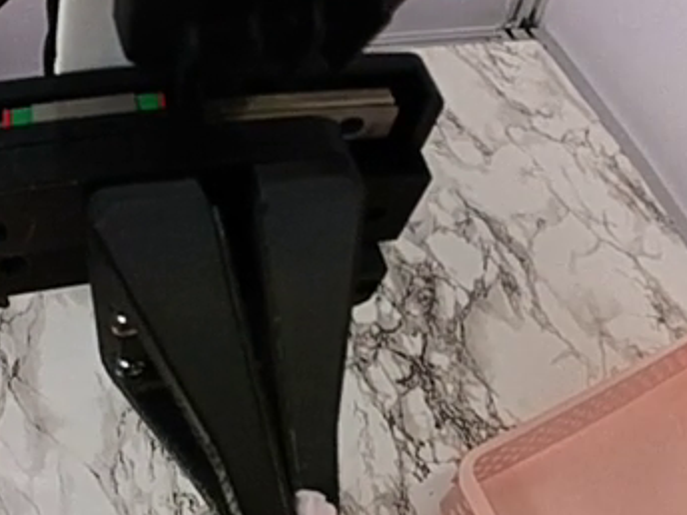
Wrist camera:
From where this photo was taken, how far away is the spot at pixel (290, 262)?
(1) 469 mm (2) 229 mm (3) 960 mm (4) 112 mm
4
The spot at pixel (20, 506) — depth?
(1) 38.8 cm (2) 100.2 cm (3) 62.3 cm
1
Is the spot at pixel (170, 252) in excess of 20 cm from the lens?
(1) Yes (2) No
2
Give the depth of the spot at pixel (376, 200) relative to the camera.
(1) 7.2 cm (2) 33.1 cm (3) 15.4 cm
3
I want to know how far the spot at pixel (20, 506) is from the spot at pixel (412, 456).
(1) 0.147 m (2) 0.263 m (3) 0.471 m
2
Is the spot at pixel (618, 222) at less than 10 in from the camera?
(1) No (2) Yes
1
